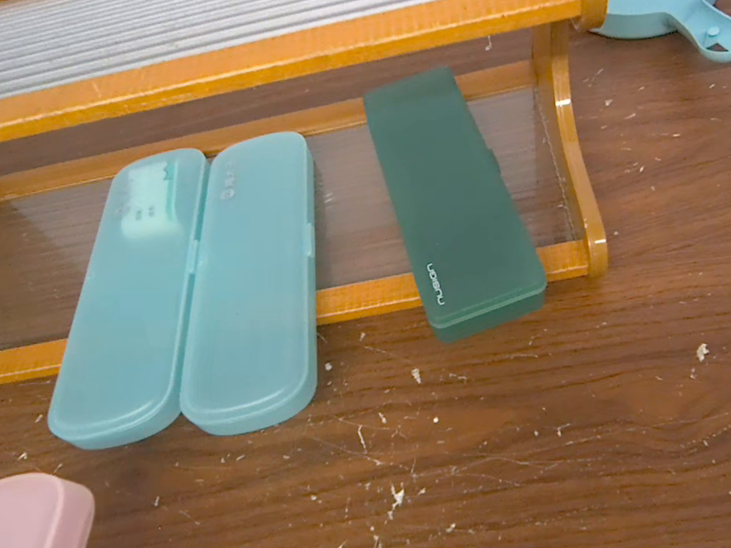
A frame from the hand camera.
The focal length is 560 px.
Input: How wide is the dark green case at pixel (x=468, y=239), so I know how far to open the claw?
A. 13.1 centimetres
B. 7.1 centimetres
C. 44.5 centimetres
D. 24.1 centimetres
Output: B. 7.1 centimetres
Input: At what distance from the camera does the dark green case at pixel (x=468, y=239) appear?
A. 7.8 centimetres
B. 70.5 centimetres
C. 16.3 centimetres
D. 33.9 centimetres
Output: D. 33.9 centimetres
